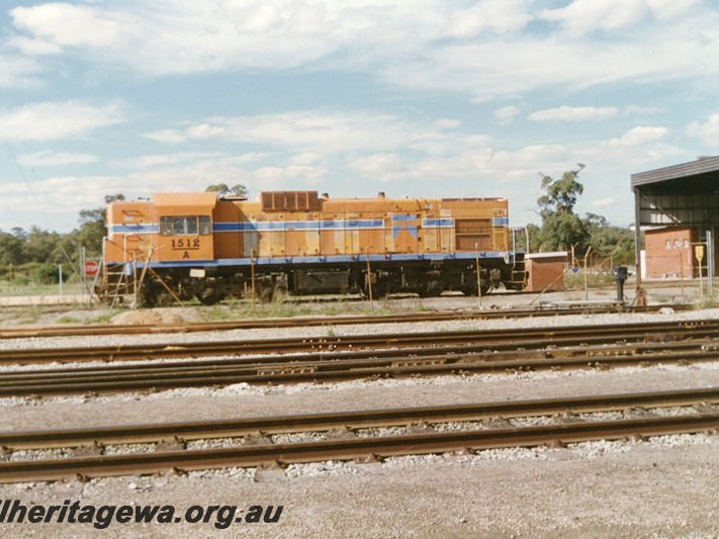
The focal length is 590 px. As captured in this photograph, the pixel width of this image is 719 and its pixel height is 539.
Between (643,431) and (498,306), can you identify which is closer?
(643,431)

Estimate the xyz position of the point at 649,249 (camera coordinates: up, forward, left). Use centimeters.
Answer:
(136, 3997, -1954)

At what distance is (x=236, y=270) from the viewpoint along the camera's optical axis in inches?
771

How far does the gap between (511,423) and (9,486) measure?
15.2 feet

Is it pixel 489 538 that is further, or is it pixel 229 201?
pixel 229 201

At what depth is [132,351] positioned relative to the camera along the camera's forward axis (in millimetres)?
10377

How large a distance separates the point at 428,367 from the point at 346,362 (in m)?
1.23

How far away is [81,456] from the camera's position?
5.11 m

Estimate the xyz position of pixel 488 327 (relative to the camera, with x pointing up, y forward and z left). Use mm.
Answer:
(-1298, 13315, -2911)

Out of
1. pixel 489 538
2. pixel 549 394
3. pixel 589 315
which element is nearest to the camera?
pixel 489 538

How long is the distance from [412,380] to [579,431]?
9.18 ft

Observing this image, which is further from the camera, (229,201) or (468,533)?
(229,201)

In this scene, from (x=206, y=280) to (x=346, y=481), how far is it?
609 inches

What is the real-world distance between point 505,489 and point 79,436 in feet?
12.8

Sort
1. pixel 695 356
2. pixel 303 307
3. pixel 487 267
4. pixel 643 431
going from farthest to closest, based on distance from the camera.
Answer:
pixel 487 267, pixel 303 307, pixel 695 356, pixel 643 431

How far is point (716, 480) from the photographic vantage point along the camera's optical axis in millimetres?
4665

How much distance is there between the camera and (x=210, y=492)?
14.8ft

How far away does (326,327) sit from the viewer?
44.6 feet

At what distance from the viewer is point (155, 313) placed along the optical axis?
15.6m

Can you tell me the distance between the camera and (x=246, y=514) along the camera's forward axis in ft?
13.7

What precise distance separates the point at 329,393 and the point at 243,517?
3293 mm

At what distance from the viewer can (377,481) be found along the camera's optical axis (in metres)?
4.69

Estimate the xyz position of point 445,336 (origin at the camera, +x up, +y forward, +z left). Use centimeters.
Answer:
(-126, 1114, -162)
